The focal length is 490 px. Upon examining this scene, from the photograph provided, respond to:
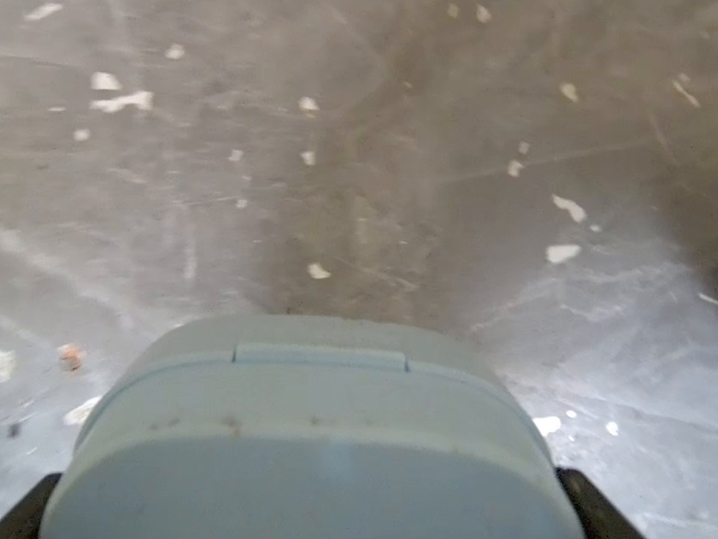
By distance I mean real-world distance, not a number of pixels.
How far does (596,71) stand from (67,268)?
195 mm

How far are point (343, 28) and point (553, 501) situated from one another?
14.2cm

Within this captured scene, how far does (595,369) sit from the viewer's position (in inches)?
6.69

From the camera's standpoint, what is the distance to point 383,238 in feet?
0.558

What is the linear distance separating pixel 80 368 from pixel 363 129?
135 mm

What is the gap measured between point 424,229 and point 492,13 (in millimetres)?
69

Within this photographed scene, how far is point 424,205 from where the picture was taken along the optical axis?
0.168 m

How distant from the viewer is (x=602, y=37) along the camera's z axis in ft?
0.525

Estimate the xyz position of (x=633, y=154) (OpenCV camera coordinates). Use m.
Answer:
(0.084, -0.034, 0.163)

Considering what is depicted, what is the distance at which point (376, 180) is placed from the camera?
16.8 cm

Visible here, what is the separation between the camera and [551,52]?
16.1 cm

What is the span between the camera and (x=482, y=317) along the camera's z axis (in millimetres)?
171

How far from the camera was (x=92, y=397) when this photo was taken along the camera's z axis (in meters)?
0.182

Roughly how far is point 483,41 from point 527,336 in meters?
0.090

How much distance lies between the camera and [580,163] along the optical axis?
0.164 metres

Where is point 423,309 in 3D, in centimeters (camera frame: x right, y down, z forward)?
(2.1, 1.1, 17.1)

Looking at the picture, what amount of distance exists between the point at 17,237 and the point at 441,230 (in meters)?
0.160

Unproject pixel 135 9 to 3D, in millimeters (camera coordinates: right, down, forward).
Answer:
(-83, -90, 167)
